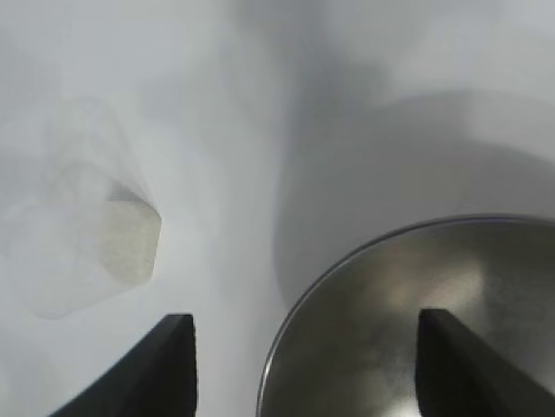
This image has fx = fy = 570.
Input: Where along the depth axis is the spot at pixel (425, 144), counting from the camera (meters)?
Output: approx. 0.282 m
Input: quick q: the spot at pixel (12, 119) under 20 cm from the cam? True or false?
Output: false
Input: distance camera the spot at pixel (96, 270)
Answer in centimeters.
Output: approx. 36.5 cm
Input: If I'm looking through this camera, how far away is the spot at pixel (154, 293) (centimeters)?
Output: approx. 34.7 cm
